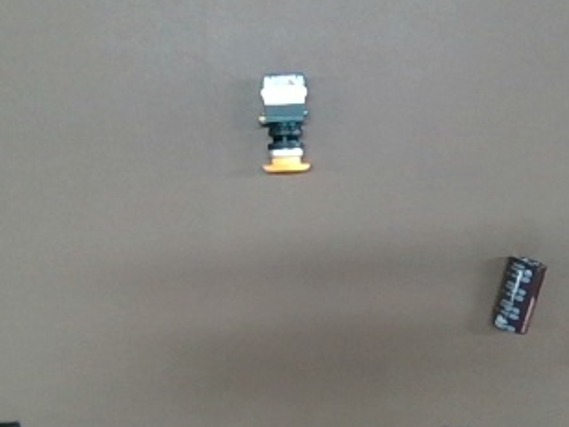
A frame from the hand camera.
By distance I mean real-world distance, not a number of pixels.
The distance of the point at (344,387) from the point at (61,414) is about 25.6 cm.
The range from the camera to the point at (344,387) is 64.4 cm.
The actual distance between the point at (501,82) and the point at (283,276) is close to 25.0 cm.
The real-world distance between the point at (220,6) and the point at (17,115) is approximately 19.9 cm.
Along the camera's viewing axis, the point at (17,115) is 61.3 cm out.
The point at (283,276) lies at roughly 63.0 cm from the camera.
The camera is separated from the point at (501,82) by 60.3 cm.
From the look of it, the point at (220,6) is 59.7 cm from the camera.
